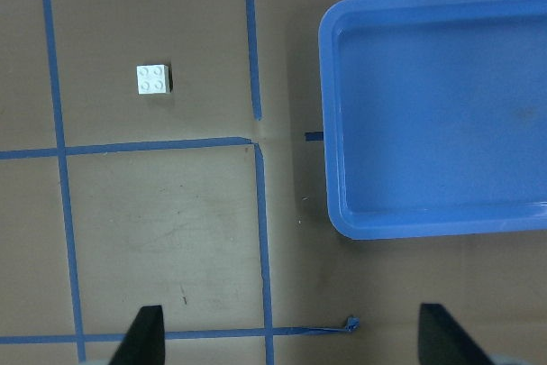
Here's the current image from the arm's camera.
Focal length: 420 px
Left/right offset of the large shallow blue plastic tray @ x=433, y=77 with respect to the end effector?
right: 7.2 in

How far must the fingertips go to be at the small white block @ x=153, y=80?
14.7 in

Which one, up or down in the camera frame, makes the tool point straight at the large shallow blue plastic tray @ x=433, y=77?
up

how far forward must the claw go to be level with the large shallow blue plastic tray @ x=433, y=77
13.2 in

